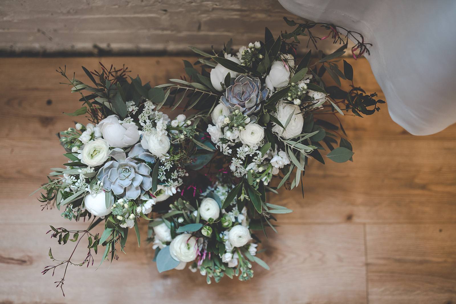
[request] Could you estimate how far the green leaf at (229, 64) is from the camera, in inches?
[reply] The camera is 26.7 inches from the green leaf at (229, 64).
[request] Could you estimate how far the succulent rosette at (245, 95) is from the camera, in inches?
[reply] The camera is 26.7 inches from the succulent rosette at (245, 95).
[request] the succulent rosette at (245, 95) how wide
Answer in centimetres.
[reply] I'd estimate 9.2 centimetres.
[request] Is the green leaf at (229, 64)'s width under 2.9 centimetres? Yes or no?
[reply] Yes
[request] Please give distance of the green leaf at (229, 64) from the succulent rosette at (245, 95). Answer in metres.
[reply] Around 0.066 metres, point to point.
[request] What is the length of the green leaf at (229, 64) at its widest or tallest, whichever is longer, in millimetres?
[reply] Approximately 68 millimetres.
